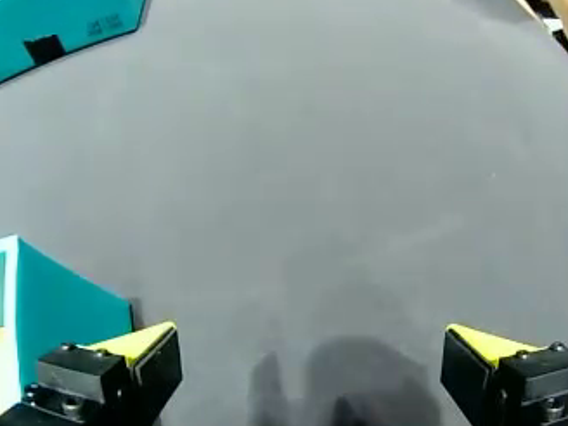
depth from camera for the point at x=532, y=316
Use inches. 9.7 in
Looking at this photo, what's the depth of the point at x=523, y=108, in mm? 343 mm
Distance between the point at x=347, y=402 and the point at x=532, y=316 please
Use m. 0.170 m
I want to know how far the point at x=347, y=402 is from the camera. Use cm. 23.8 cm
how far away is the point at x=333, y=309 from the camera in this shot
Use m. 0.271 m
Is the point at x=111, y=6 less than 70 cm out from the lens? Yep
